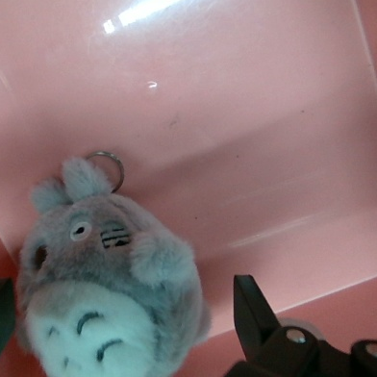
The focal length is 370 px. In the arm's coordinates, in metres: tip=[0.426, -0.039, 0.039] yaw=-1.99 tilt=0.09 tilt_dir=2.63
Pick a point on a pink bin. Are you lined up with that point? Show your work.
Pink bin: at (224, 88)
Where the gripper would land: (123, 283)
Error right in the image ≈ 0.051 m
Error up in the image ≈ 0.083 m
Image right, in the arm's axes = (cos(yaw), sin(yaw)) = (cos(-1.99), sin(-1.99)) = (-0.407, -0.913)
Image up, in the arm's axes = (-sin(yaw), cos(yaw)) = (0.913, -0.407)
Move = error right × image right + error up × image up = 0.051 × (-0.407, -0.913) + 0.083 × (0.913, -0.407) = (0.055, -0.080) m
New position = tip + move = (0.426, -0.039) + (0.055, -0.080) = (0.481, -0.119) m
Length of the move = √(0.055² + (-0.080)²) = 0.097 m
Lined up (within 0.02 m)? 0.097 ≥ 0.02, so no
